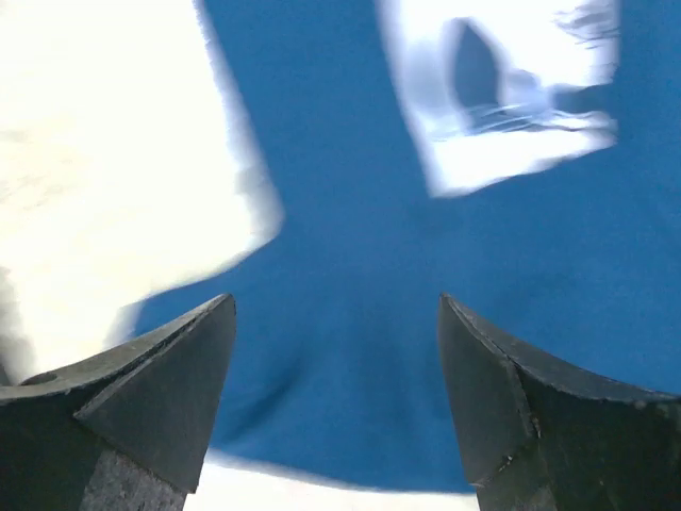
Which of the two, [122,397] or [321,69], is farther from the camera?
[321,69]

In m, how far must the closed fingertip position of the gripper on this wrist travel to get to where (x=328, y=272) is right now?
0.132

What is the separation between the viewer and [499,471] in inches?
3.39

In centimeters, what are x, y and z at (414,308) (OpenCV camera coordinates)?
(4.4, 3.7, 28.5)

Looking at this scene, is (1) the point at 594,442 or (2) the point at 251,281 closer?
(1) the point at 594,442

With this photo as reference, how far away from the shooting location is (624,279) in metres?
0.280

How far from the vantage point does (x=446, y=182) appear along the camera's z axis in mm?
271

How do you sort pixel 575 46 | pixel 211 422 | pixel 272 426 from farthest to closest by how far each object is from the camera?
pixel 272 426
pixel 575 46
pixel 211 422

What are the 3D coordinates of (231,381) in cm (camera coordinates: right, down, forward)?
(-8.3, 9.0, 29.3)

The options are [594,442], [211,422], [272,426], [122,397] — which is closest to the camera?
[594,442]

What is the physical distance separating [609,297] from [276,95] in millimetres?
258

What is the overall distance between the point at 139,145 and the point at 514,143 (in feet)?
0.785

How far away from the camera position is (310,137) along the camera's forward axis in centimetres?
26.4

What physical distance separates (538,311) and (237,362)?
0.210 meters

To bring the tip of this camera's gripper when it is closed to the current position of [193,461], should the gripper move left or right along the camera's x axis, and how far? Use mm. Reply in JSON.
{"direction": "left", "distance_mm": 36}

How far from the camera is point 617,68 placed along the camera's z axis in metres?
0.256

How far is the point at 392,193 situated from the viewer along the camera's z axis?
0.271m

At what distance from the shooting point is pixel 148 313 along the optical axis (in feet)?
0.925

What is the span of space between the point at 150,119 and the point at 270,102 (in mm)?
78

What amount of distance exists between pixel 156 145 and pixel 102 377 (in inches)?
8.88

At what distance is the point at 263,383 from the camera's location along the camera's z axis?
0.294m

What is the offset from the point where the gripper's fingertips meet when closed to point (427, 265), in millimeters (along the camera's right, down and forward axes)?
(57, -10, 130)

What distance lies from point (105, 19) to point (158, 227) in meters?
0.129

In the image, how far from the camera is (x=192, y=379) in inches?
4.28

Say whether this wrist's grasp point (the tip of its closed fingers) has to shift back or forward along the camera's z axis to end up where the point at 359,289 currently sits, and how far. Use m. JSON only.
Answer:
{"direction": "forward", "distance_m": 0.134}

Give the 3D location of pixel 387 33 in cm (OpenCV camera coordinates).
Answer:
(2.3, -13.3, 25.2)

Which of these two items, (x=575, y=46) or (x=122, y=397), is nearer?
(x=122, y=397)
